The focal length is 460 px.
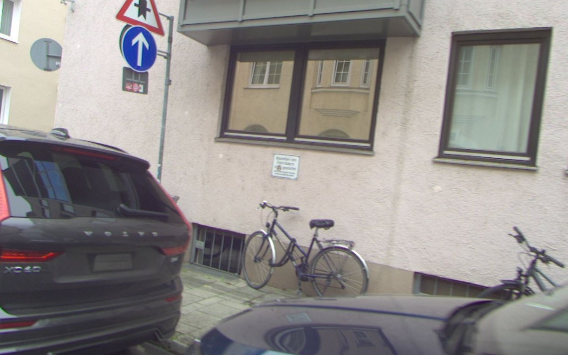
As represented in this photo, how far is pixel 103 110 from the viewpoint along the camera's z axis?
763 cm

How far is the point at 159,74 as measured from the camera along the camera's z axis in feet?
22.9

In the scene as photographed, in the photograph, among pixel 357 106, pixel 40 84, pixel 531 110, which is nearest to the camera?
pixel 531 110

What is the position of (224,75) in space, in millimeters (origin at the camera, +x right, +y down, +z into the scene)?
(-840, -1376, 6430)

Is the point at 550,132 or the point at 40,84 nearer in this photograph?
the point at 550,132

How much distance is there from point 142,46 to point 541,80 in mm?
4795

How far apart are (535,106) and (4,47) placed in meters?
15.2

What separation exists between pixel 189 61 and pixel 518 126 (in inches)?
174

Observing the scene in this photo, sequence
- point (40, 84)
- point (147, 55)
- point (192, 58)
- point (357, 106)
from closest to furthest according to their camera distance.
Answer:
point (147, 55) < point (192, 58) < point (40, 84) < point (357, 106)

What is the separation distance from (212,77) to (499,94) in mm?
3694

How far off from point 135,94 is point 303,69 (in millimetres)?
2594

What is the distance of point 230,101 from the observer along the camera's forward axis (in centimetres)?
640

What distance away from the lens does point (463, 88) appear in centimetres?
526

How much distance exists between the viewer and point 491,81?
5108 mm

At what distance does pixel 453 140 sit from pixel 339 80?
1619 millimetres

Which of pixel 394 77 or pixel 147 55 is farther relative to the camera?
pixel 147 55

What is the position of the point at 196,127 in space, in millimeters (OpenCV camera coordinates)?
(-1289, -705, 6650)

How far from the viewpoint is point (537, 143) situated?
15.1 ft

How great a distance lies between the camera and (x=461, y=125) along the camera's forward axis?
17.2 ft

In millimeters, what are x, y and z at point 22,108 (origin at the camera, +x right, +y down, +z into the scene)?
(-8756, -2235, 15063)

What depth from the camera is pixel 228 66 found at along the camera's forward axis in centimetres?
648

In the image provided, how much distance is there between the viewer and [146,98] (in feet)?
22.5

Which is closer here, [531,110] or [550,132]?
[550,132]
